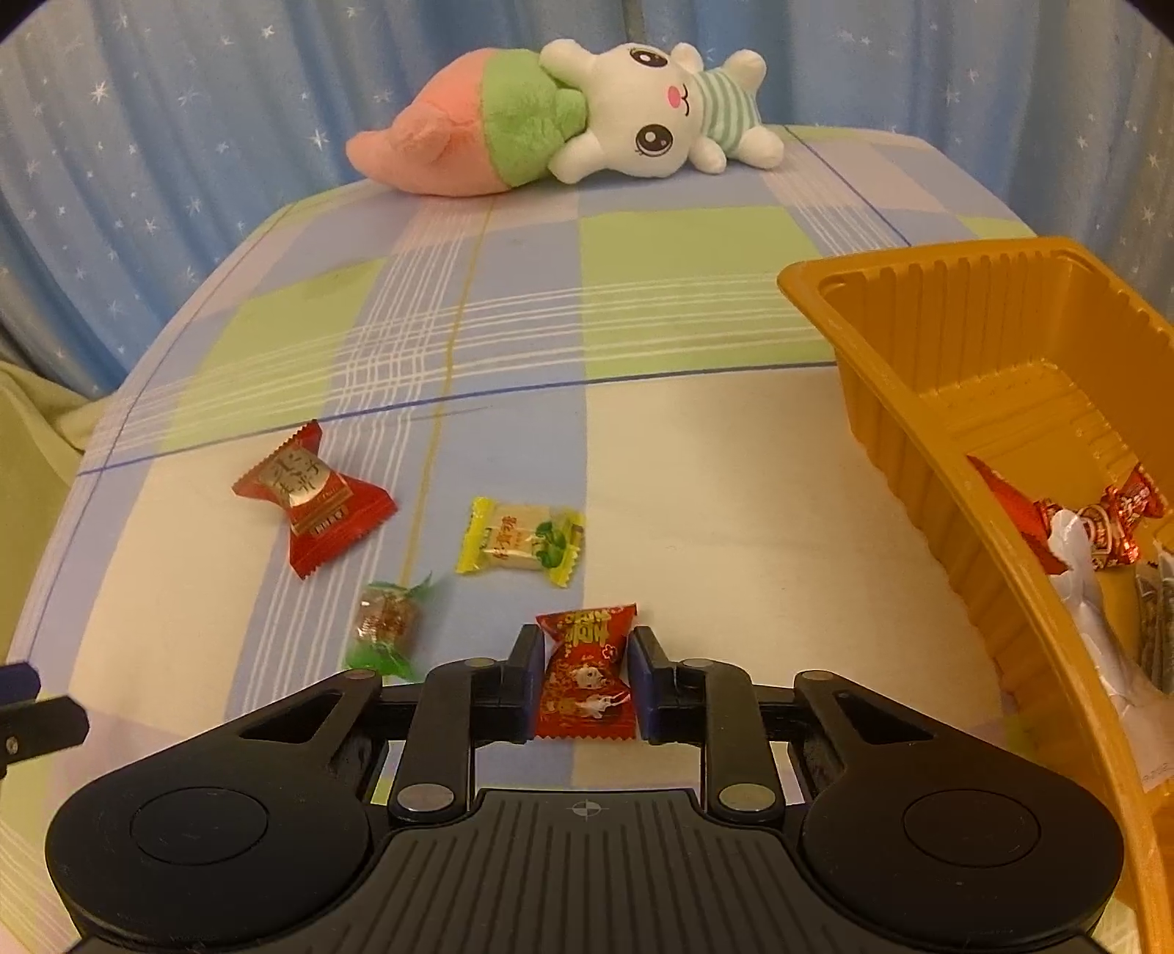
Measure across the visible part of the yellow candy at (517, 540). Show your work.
Actual size: about 4.6 cm
Opposite edges: (464, 534), (581, 549)
Size in the image = sqrt((581 - 464)^2 + (549 - 534)^2) = 118 px
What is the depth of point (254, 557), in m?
0.224
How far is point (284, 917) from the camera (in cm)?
3.4
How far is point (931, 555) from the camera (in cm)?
17.3
